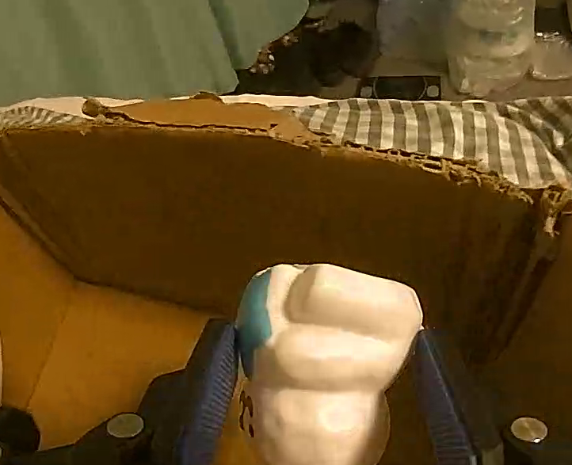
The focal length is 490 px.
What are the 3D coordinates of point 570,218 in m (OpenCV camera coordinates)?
(0.079, -0.003, 0.121)

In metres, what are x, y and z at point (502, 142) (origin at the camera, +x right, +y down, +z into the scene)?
(0.151, -0.063, 0.315)

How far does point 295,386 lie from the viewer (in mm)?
103

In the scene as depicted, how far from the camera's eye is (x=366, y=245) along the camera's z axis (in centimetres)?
17.2

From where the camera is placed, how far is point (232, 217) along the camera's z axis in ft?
0.611

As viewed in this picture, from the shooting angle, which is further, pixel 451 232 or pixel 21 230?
pixel 21 230

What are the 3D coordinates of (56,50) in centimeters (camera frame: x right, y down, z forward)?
(-49.3, -37.5, 90.1)

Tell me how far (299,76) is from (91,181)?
1.389 m

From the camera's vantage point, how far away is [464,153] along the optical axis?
31.3cm

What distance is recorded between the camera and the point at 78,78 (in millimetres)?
976

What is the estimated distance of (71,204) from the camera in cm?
22.0

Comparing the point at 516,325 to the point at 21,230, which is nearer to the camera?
the point at 516,325

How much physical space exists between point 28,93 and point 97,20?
0.779 ft

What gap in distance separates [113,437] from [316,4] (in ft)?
6.685

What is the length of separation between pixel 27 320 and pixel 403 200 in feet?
0.767

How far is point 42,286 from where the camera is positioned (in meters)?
0.273

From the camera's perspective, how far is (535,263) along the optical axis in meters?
0.134

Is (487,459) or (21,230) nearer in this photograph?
(487,459)

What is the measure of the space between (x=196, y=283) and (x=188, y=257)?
2.5cm

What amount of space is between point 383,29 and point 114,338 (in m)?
1.478

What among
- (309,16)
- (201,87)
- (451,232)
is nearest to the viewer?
(451,232)

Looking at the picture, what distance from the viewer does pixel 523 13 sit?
116.4 cm

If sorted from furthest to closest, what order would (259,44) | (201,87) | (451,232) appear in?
(259,44)
(201,87)
(451,232)
